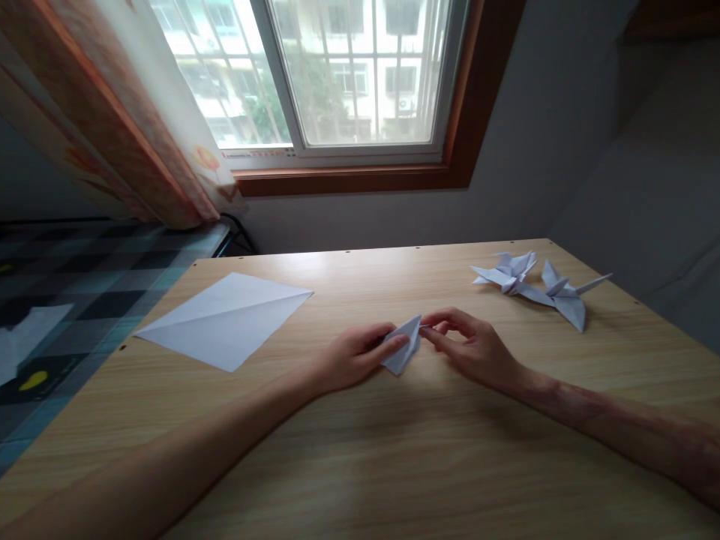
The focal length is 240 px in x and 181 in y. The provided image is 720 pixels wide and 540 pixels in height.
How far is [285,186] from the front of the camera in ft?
3.285

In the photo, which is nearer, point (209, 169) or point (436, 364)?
point (436, 364)

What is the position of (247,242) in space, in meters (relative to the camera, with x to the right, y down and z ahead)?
(-0.501, -0.165, 1.133)

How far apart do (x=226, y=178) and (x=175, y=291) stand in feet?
2.106

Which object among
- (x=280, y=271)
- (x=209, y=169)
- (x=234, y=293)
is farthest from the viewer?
(x=209, y=169)

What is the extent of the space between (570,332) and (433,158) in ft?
3.245

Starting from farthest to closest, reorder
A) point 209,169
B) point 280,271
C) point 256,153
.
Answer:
1. point 256,153
2. point 209,169
3. point 280,271

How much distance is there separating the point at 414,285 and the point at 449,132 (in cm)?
86.2

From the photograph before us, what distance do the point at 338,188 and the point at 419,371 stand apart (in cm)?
97.2

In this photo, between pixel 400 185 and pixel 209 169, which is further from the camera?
pixel 400 185

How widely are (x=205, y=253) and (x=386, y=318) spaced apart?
2.377ft

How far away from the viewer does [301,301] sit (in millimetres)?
468

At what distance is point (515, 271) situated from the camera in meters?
0.455

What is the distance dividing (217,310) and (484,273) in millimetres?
514

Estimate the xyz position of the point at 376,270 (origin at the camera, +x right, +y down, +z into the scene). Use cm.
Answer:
(3.7, 0.2, 52.7)

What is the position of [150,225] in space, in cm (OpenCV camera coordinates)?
(-73.3, -20.8, 92.3)

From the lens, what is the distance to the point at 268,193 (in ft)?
3.333

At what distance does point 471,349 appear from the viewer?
28.4cm

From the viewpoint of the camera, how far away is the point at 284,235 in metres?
1.192

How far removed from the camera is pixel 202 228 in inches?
36.70

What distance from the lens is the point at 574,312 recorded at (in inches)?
14.79

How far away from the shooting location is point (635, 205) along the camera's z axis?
1051 mm
